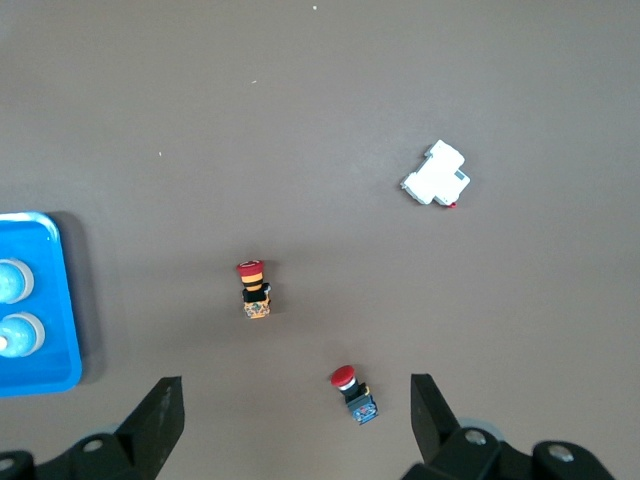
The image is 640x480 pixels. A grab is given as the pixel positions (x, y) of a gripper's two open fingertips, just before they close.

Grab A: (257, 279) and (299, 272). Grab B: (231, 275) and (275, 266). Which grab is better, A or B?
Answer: B

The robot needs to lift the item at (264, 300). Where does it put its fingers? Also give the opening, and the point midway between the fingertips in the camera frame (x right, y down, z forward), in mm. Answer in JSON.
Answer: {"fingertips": [[237, 290], [278, 284]], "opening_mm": 60, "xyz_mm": [-92, 66, 555]}

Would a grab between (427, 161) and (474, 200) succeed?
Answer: No

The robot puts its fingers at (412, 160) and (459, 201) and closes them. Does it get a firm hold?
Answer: Yes

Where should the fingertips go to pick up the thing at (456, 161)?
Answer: [[429, 142], [440, 207]]

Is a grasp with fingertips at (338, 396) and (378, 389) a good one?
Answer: Yes

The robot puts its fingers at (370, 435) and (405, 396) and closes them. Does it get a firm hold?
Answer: No

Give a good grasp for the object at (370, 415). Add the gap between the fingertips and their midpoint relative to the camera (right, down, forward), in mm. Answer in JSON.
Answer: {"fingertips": [[339, 400], [372, 380]], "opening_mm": 57, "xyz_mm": [50, 219, 568]}

